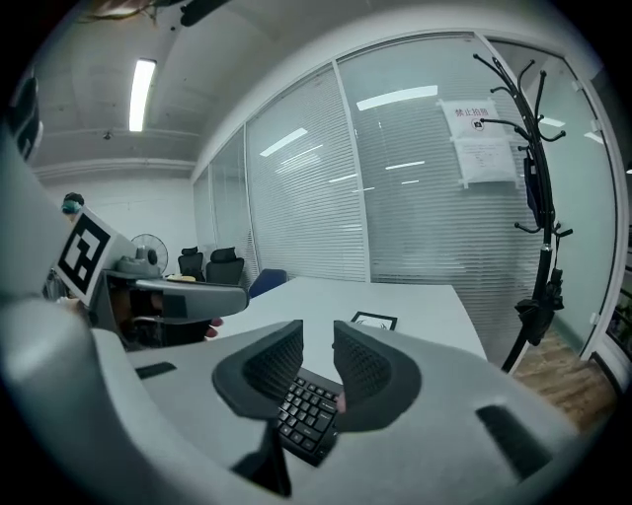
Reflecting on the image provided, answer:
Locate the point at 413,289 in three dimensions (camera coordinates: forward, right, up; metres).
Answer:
(0.650, 0.482, -0.213)

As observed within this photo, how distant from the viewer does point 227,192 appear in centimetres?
166.9

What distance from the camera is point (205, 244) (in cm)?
239.5

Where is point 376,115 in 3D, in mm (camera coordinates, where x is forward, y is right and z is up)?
(663, 351, 761)

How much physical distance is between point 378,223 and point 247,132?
165.3 centimetres

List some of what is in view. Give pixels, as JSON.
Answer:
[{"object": "keys", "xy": [308, 415]}, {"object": "coat rack", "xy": [538, 196]}]

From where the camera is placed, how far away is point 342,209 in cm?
88.8

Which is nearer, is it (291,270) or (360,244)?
(360,244)

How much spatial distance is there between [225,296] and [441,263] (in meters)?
0.886

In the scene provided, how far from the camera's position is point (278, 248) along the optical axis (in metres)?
1.251

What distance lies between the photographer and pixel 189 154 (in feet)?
8.552

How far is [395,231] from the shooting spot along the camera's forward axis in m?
0.744

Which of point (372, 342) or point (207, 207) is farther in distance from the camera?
point (207, 207)

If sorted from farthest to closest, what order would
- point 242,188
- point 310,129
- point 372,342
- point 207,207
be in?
point 207,207, point 242,188, point 310,129, point 372,342

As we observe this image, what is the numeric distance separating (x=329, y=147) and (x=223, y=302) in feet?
3.392

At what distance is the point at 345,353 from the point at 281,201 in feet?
3.891

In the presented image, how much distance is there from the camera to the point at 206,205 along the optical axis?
7.061ft

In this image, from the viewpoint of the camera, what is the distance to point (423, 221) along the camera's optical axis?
0.657 m
